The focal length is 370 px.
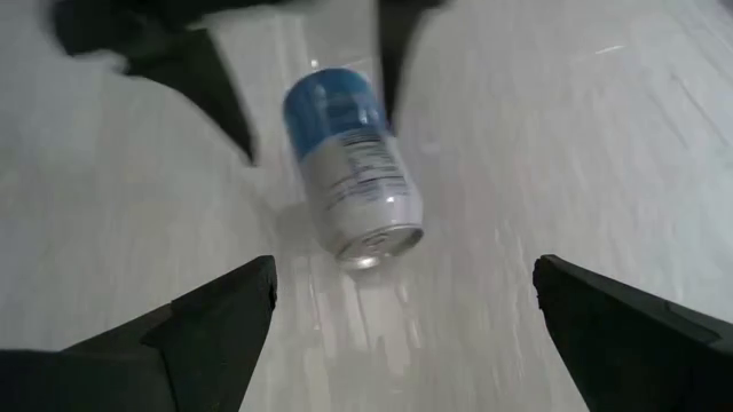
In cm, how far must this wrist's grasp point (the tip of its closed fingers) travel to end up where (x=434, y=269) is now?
14.6

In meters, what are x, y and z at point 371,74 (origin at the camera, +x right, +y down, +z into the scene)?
(0.001, -0.115, 0.323)

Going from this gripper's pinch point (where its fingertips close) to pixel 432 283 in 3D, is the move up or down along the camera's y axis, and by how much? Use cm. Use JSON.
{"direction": "down", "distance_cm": 3.1}

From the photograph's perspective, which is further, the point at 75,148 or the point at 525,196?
the point at 75,148

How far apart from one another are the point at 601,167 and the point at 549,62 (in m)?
0.101

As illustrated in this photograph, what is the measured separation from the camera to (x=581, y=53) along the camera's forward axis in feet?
0.991

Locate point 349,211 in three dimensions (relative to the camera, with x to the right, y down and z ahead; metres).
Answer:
(-0.011, 0.002, 0.192)

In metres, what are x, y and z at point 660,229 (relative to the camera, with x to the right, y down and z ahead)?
(0.188, 0.014, 0.241)

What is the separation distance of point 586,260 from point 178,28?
0.266 metres

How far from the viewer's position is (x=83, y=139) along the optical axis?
339mm

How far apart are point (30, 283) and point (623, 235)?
1.418 feet

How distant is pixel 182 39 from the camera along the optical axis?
174 millimetres

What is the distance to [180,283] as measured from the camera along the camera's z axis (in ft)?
0.885

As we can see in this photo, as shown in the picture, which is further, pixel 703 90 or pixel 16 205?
pixel 16 205

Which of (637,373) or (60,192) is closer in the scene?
(637,373)

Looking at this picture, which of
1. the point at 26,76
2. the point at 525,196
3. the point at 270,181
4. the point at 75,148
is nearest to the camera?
the point at 525,196

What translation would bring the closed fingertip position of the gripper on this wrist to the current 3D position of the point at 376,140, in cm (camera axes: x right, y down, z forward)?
(-0.7, -5.5, 9.5)

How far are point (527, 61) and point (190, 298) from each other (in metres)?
0.315

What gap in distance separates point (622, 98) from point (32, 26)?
1.968ft

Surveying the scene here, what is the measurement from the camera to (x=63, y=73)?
38.0 cm

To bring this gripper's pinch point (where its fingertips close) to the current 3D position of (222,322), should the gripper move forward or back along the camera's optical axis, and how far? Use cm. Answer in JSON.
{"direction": "back", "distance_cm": 3.2}

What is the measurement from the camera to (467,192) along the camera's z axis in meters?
0.268

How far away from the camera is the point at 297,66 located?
0.339 meters

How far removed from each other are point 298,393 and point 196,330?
189 millimetres

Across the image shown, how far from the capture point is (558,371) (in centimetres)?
21.8

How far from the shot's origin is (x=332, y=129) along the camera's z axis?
20.4cm

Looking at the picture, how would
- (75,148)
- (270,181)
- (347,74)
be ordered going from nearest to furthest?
(347,74)
(270,181)
(75,148)
